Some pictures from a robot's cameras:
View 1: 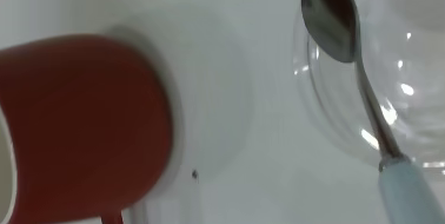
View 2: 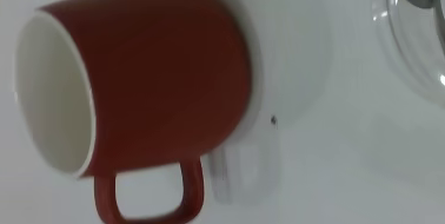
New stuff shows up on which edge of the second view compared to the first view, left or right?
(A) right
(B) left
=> B
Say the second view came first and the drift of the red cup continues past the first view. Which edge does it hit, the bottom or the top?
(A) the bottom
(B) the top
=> A
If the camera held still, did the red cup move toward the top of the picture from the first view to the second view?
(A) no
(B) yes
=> B
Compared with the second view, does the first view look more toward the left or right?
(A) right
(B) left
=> A
